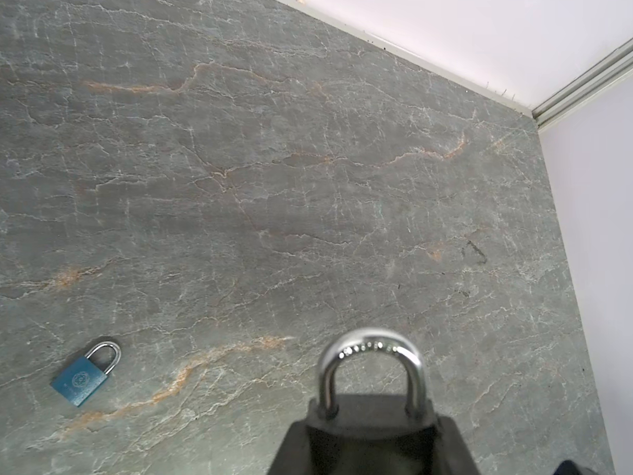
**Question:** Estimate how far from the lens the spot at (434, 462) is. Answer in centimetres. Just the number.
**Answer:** 8.1

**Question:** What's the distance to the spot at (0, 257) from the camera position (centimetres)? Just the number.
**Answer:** 29.3

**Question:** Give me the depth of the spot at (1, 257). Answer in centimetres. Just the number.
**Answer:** 29.3

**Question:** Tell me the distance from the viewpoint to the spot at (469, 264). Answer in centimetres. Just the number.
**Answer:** 47.1

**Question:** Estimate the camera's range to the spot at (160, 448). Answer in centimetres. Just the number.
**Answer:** 28.8

